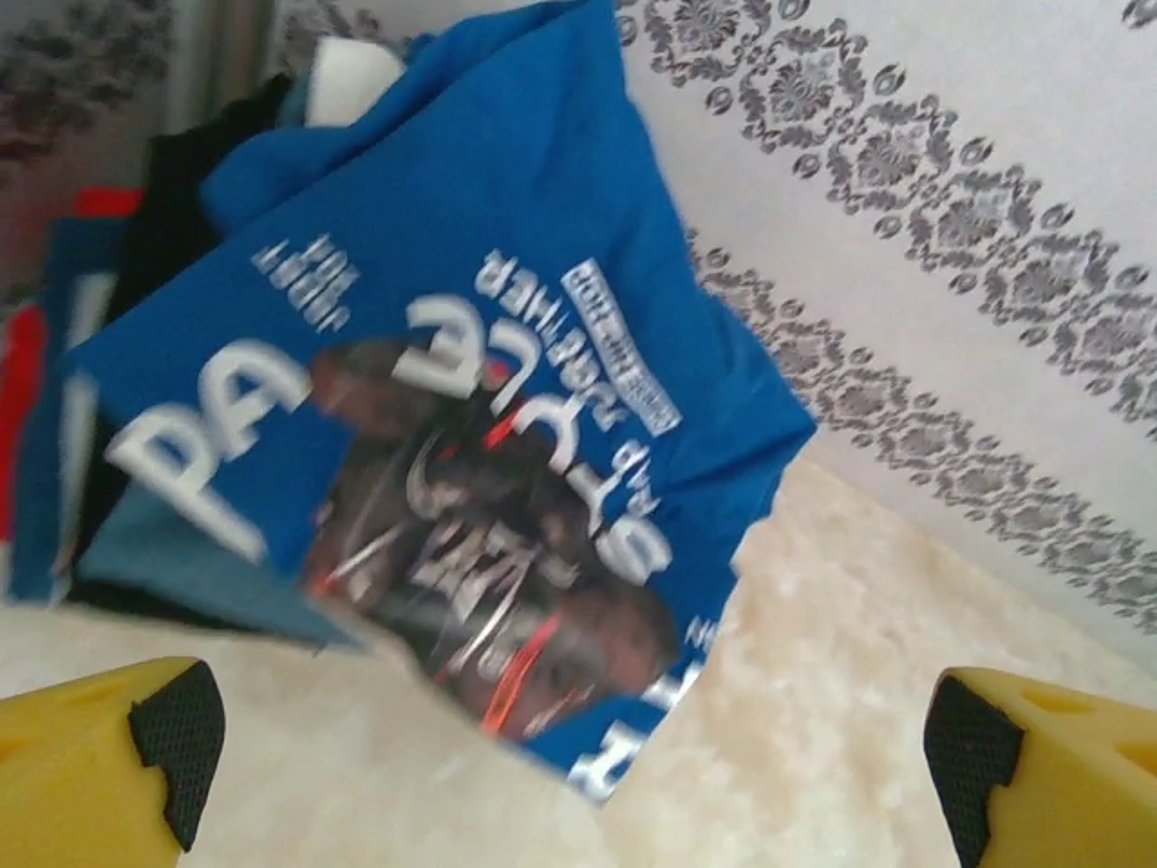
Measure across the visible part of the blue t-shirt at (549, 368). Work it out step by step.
Actual size ≈ 25.0 cm
Edge pixels: (247, 146), (754, 518)
Size in the image = √((754 − 247)² + (518 − 146)²) = 629 px
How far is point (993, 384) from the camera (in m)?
0.458
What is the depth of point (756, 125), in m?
0.375
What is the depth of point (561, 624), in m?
0.257
